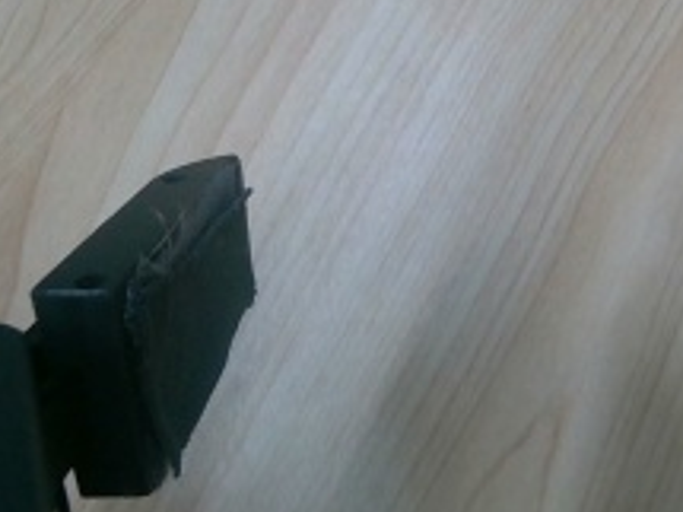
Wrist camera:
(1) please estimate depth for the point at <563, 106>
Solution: 13.9 cm
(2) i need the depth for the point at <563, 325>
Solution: 12.4 cm
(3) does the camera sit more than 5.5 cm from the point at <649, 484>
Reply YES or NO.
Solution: YES
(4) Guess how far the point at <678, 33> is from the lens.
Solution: 13.7 cm
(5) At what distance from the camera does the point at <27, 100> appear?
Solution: 18.4 cm
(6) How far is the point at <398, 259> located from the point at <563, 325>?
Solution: 3.5 cm
